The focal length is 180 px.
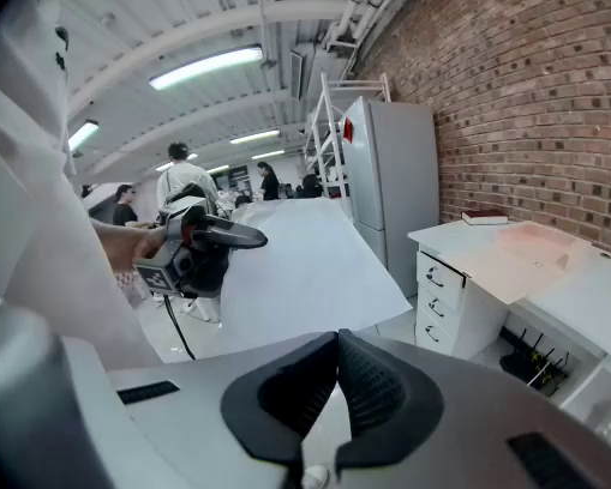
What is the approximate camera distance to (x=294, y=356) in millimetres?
77

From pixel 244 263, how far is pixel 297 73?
10.050 ft

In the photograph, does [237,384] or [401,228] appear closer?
[237,384]

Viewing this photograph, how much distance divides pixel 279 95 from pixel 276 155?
167.3cm

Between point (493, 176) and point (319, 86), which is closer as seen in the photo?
point (493, 176)

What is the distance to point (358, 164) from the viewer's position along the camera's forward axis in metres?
1.265

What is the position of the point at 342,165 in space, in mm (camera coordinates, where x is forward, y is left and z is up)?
(1593, -334, 738)

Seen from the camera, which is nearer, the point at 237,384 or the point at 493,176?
the point at 237,384

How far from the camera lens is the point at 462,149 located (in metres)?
0.870

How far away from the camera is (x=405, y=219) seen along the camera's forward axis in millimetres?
1203

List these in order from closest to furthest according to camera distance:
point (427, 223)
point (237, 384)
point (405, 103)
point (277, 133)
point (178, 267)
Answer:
point (237, 384) < point (178, 267) < point (405, 103) < point (427, 223) < point (277, 133)

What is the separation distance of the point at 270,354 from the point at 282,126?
5.092 m

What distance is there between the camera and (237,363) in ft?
0.229

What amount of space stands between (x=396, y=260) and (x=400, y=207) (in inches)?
16.43

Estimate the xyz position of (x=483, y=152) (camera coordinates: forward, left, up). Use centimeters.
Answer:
(72.5, -106.9, 57.3)

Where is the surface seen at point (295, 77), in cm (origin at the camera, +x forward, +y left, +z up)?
(214.7, 23.5, 247.1)

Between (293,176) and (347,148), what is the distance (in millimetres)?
3492

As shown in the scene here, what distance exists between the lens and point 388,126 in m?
0.990

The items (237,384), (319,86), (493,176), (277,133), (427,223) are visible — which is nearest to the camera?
(237,384)

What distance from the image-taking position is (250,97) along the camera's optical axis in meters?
2.912

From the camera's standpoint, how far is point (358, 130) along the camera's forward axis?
1.086 m

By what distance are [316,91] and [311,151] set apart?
4.966 ft

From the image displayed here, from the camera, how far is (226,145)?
4492mm
